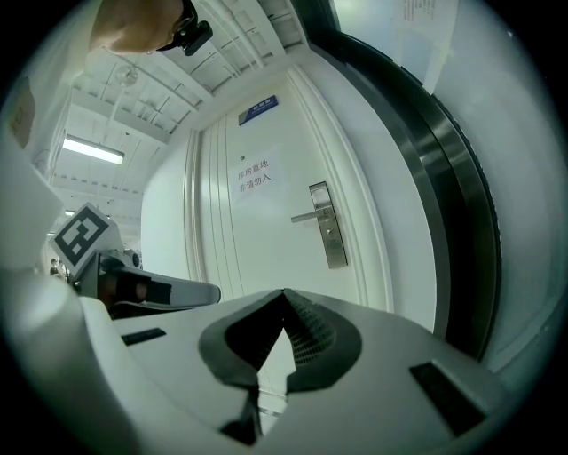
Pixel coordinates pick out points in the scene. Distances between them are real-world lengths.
The straight-line distance between the point at (190, 169) and the point at (241, 293) is 0.95 metres.
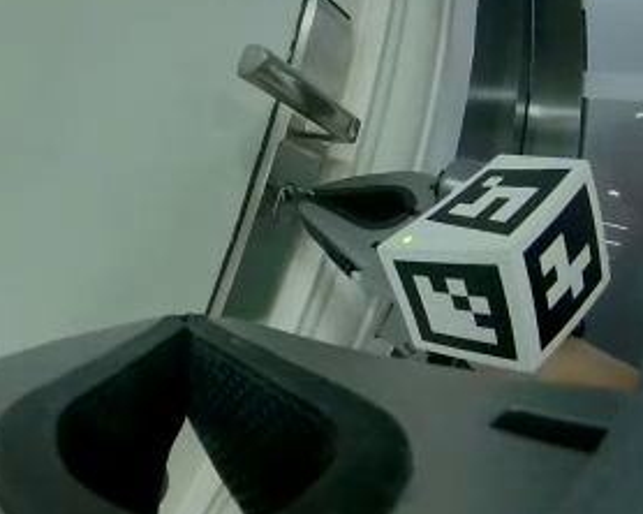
The straight-line distance between the point at (352, 408) and the point at (79, 8) is 0.23 metres.
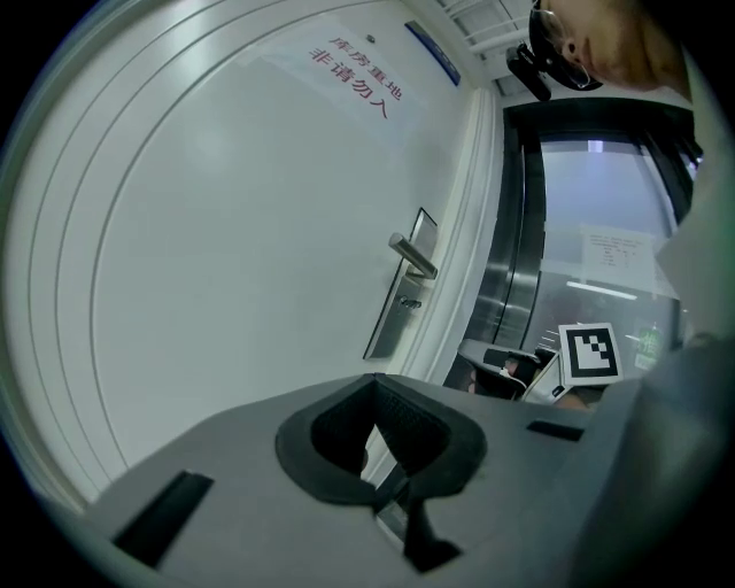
The straight-line distance between the point at (410, 400) and the point at (425, 410) is 0.01 metres.
